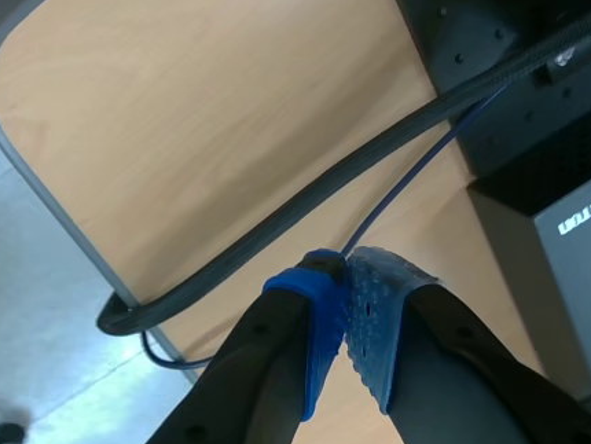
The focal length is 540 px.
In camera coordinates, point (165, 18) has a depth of 12.1 inches.
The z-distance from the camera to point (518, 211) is 12.9 inches.
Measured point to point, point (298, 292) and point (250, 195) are 9.7 inches apart.
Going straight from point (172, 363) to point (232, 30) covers 8.5 inches.
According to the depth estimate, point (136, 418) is 46.4 inches from the camera.
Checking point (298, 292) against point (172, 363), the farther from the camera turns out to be point (172, 363).
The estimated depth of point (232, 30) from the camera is 12.5 inches.
